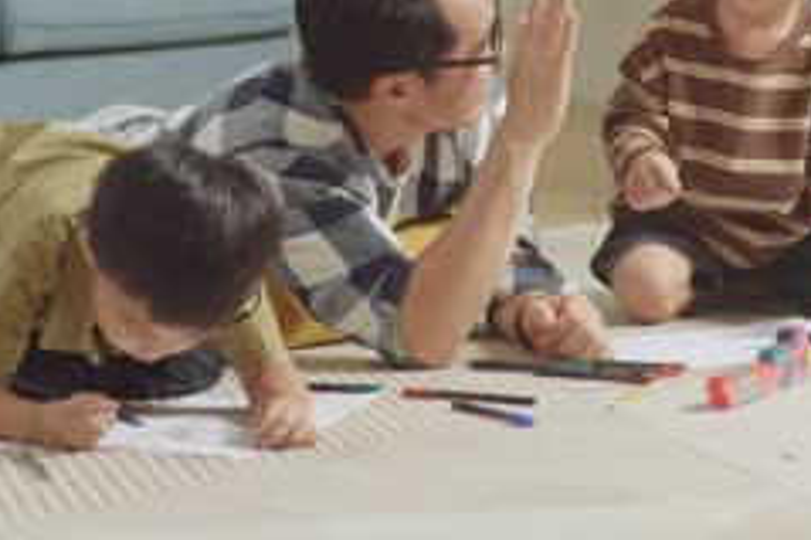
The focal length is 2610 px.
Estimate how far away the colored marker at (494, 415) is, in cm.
240.5
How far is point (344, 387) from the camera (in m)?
2.54
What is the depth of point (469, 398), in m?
2.49
